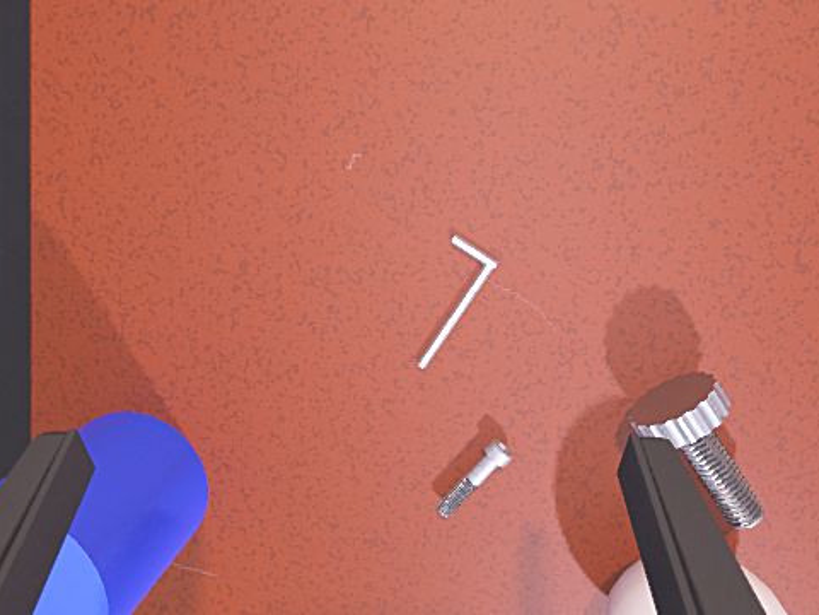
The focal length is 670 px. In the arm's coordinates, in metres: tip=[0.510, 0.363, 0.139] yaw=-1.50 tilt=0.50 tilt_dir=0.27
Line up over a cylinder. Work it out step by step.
Cylinder: pixel (111, 521)
Spot straight below the gripper: (407, 327)
Gap right in the picture: about -0.081 m
Gap up in the picture: about -0.047 m
Picture right, in the arm's axes = (cos(yaw), sin(yaw)) = (cos(-1.50), sin(-1.50)) = (0.071, -0.997)
Picture up, in the arm's axes = (-sin(yaw), cos(yaw)) = (0.997, 0.071)
Move = gap right * picture right + gap up * picture up = -0.081 * (0.071, -0.997) + (-0.047) * (0.997, 0.071) = (-0.053, 0.077) m
Goal = tip + move = (0.510, 0.363) + (-0.053, 0.077) = (0.457, 0.440) m
Length of the move = sqrt((-0.053)^2 + 0.077^2) = 0.093 m
Lined up to begin with (within 0.02 m)? 0.093 >= 0.02, so no
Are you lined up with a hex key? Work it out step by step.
Hex key: pixel (464, 298)
Spot straight below the gripper: (407, 327)
Gap right in the picture: about 0.019 m
Gap up in the picture: about 0.011 m
Picture right, in the arm's axes = (cos(yaw), sin(yaw)) = (cos(-1.50), sin(-1.50)) = (0.071, -0.997)
Picture up, in the arm's axes = (-sin(yaw), cos(yaw)) = (0.997, 0.071)
Move = gap right * picture right + gap up * picture up = 0.019 * (0.071, -0.997) + 0.011 * (0.997, 0.071) = (0.012, -0.018) m
Goal = tip + move = (0.510, 0.363) + (0.012, -0.018) = (0.522, 0.345) m
Length of the move = sqrt(0.012^2 + (-0.018)^2) = 0.022 m
Lined up (within 0.02 m)? 0.022 >= 0.02, so no
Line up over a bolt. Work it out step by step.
Bolt: pixel (476, 475)
Spot straight below the gripper: (407, 327)
Gap right in the picture: about 0.025 m
Gap up in the picture: about -0.050 m
Picture right, in the arm's axes = (cos(yaw), sin(yaw)) = (cos(-1.50), sin(-1.50)) = (0.071, -0.997)
Picture up, in the arm's axes = (-sin(yaw), cos(yaw)) = (0.997, 0.071)
Move = gap right * picture right + gap up * picture up = 0.025 * (0.071, -0.997) + (-0.050) * (0.997, 0.071) = (-0.048, -0.028) m
Goal = tip + move = (0.510, 0.363) + (-0.048, -0.028) = (0.462, 0.335) m
Length of the move = sqrt((-0.048)^2 + (-0.028)^2) = 0.056 m
Lined up to begin with (within 0.02 m)? 0.056 >= 0.02, so no
